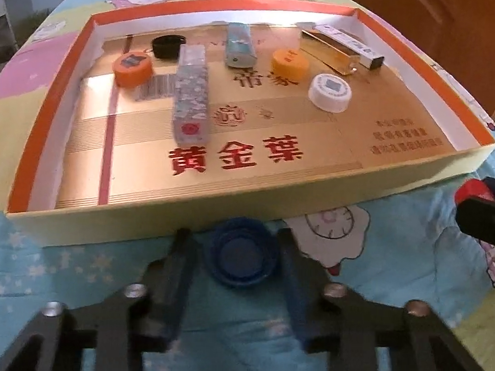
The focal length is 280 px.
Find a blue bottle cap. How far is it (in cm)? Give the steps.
Pixel: (241, 256)
Endpoints: (207, 264), (277, 241)
Span in the image = sqrt((277 - 207)^2 + (264 - 241)^2) = 74 px
True span ≈ 3.1 cm
Depth = focal length * true span / span in the image = 280 * 3.1 / 74 = 11.7 cm
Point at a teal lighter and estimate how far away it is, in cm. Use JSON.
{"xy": [239, 50], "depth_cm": 20.3}
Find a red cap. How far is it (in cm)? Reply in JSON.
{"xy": [471, 187], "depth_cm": 10.6}
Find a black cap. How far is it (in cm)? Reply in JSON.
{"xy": [167, 46], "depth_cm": 21.1}
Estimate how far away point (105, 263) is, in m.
0.12
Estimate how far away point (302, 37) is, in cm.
24.7
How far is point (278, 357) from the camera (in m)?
0.09
